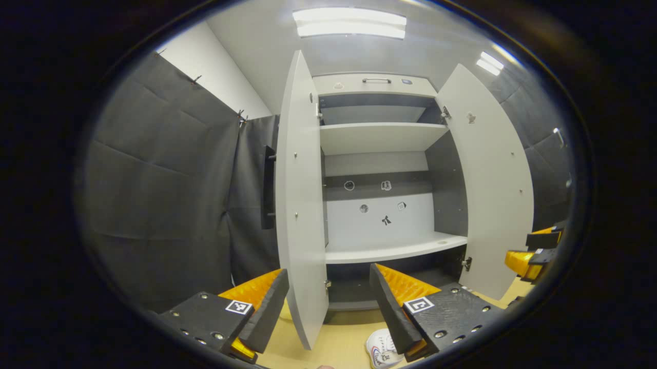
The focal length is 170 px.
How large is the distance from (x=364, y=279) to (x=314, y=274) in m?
0.422

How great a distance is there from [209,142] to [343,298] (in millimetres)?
1370

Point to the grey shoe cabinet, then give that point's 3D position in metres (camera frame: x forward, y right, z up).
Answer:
(380, 138), at (0.637, 0.225, 0.231)

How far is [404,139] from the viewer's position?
632mm

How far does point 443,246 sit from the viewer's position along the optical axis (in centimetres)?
38.6

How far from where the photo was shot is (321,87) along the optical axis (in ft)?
1.937

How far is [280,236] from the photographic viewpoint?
0.205 m

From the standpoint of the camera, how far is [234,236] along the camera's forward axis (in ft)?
3.574

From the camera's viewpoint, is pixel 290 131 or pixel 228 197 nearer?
pixel 290 131

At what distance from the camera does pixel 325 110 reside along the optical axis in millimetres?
692

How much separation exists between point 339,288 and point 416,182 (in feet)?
2.197

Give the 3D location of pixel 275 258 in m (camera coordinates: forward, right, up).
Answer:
(1.059, -0.375, -0.597)

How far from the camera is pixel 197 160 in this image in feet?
2.811

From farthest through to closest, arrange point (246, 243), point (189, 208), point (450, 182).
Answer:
point (246, 243)
point (189, 208)
point (450, 182)

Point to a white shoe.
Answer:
(381, 348)

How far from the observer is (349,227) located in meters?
0.753

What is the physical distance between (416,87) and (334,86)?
15.12 inches

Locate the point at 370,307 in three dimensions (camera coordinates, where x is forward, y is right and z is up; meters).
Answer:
(0.363, 0.135, -0.422)
